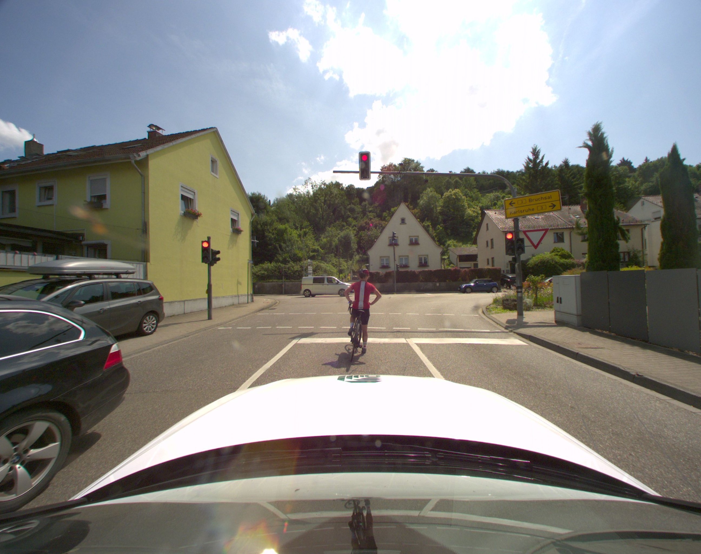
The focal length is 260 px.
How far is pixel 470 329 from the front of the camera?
749 cm

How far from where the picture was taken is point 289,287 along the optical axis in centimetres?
3226

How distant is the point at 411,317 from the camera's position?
987cm

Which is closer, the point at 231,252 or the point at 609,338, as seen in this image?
the point at 609,338

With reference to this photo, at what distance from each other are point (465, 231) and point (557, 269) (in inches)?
1907

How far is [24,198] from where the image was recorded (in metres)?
11.4

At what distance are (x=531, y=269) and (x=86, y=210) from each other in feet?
124

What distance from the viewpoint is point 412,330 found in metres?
7.39

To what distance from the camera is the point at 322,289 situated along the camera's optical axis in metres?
23.7

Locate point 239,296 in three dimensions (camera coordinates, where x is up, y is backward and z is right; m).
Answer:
(-1.27, -16.43, -7.25)

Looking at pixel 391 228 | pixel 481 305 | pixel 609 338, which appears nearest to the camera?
pixel 609 338

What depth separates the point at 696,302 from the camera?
4357 mm

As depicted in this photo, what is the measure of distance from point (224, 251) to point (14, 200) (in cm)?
888

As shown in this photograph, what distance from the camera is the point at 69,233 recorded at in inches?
427

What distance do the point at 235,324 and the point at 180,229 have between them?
18.2 feet

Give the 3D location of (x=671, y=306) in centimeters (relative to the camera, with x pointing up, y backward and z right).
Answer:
(-55, -474, 571)

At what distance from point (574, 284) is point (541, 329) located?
158cm

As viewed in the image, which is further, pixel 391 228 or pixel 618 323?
pixel 391 228

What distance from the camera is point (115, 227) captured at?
34.3 ft

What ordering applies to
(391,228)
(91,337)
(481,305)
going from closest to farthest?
(91,337)
(481,305)
(391,228)

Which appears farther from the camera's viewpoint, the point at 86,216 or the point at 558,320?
the point at 86,216

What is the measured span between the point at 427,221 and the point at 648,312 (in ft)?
232

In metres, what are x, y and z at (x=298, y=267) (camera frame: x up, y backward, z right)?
(1.02, -34.25, -7.41)
